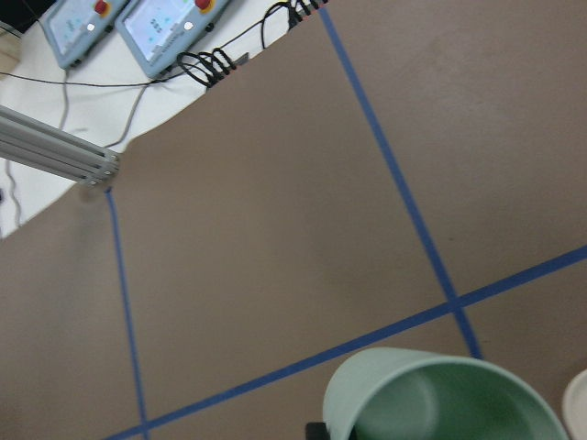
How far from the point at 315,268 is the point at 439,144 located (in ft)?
0.598

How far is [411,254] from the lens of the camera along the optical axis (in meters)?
0.417

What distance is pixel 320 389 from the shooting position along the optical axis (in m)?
0.428

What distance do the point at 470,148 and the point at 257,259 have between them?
0.850 ft

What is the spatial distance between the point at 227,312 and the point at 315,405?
146 mm

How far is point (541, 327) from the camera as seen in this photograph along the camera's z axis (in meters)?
0.353

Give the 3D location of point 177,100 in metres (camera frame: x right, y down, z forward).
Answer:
(-0.215, -0.218, 0.782)

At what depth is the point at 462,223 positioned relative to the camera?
40.1cm

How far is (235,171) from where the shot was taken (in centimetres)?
54.1

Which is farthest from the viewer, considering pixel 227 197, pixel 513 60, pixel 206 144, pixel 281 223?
pixel 206 144

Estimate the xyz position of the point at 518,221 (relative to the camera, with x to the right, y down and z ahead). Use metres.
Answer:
(0.202, 0.003, 0.379)

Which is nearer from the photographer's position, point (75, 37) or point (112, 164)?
point (112, 164)

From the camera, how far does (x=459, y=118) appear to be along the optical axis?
0.423 metres

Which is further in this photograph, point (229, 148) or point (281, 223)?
point (229, 148)

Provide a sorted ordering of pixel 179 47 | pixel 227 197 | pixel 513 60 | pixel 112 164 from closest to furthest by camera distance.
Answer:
pixel 513 60, pixel 227 197, pixel 112 164, pixel 179 47

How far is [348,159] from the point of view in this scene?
0.471m

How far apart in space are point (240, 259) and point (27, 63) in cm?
96.9

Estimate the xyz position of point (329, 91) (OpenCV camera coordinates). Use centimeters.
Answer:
(4.3, -15.1, 50.2)

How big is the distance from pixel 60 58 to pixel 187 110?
588 mm

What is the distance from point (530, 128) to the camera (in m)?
0.391

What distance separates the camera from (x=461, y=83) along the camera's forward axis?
1.412 feet

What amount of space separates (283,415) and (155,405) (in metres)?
0.179

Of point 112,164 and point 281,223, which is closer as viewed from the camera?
point 281,223
